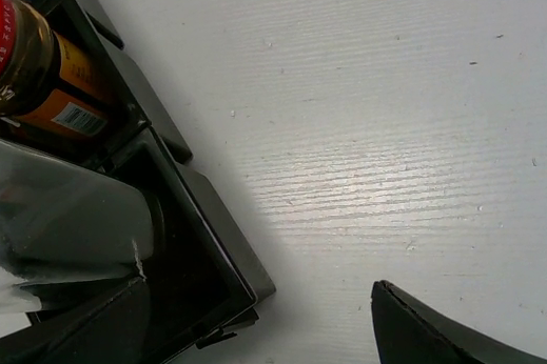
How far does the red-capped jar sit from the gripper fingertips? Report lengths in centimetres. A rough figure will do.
18 cm
